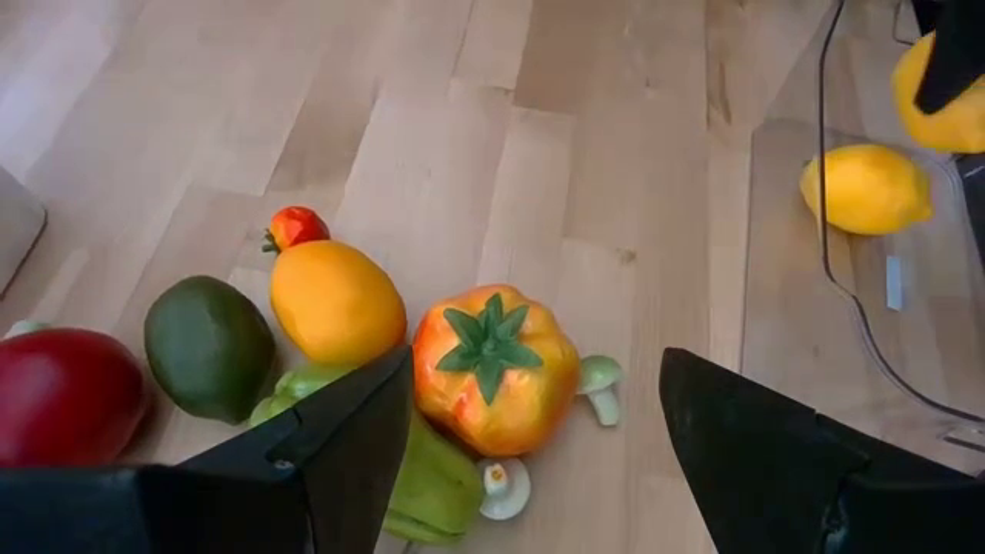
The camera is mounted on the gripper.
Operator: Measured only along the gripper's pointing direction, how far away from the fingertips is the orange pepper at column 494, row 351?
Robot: ~97 mm
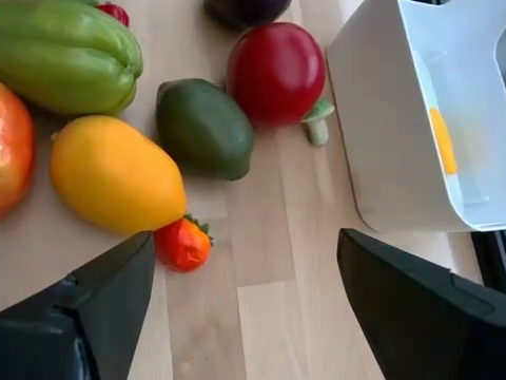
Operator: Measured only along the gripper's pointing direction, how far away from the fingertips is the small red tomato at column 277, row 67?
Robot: ~138 mm
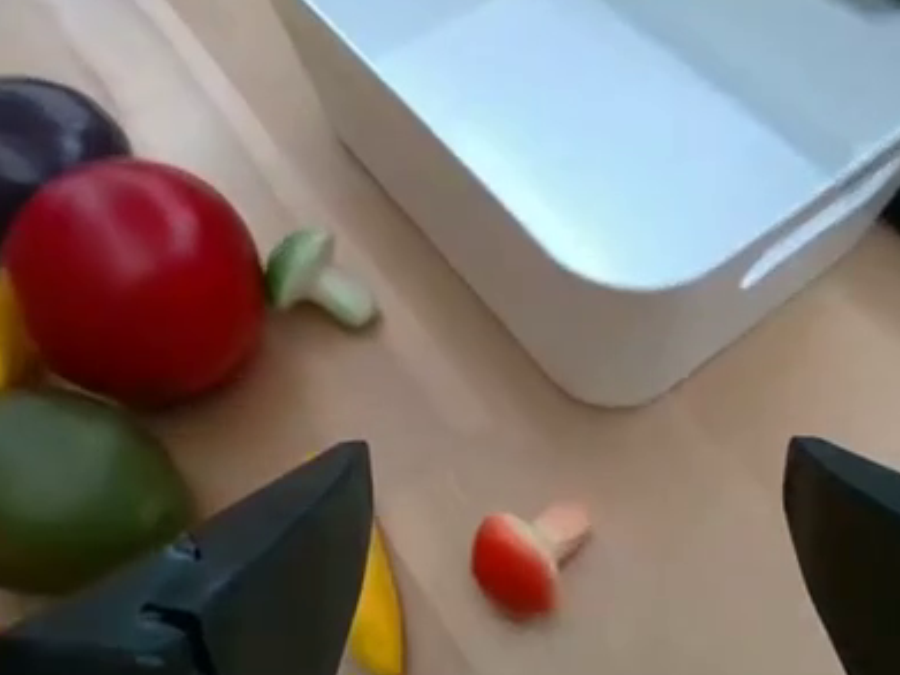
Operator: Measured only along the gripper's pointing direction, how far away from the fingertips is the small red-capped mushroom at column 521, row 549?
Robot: ~66 mm
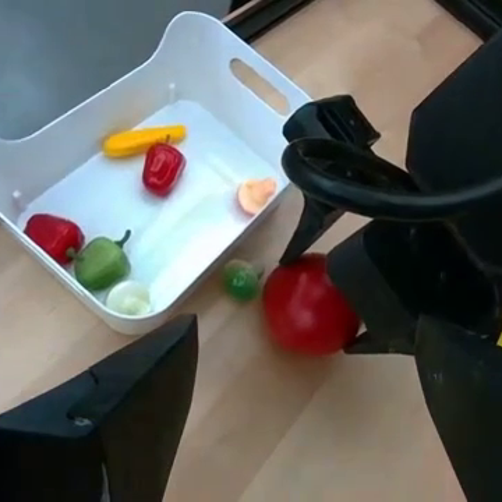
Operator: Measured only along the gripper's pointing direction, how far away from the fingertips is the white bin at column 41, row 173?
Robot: ~204 mm
